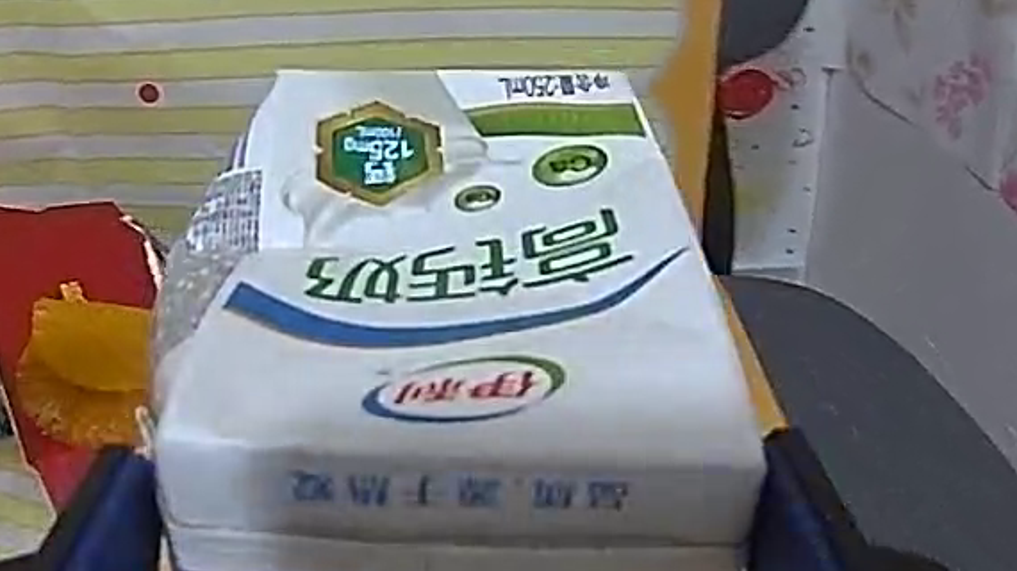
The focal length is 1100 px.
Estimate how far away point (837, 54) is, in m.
0.815
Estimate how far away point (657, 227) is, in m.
0.144
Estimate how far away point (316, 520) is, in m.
0.111
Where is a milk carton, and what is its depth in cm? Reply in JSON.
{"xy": [461, 443], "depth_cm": 10.9}
